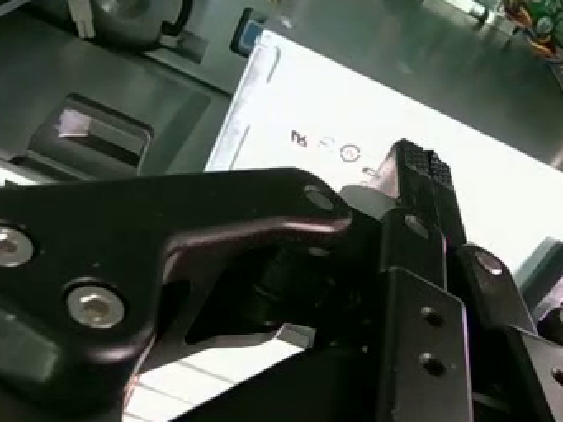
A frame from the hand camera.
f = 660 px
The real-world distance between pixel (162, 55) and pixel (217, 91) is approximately 3cm.
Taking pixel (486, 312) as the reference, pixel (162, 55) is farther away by 26cm.
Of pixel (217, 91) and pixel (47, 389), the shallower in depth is pixel (47, 389).
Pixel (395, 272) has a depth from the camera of 10cm.
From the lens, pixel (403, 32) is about 25cm away.
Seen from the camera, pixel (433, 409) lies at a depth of 7cm.
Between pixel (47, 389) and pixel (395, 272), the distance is 5cm.
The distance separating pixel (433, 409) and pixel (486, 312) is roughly 4cm.
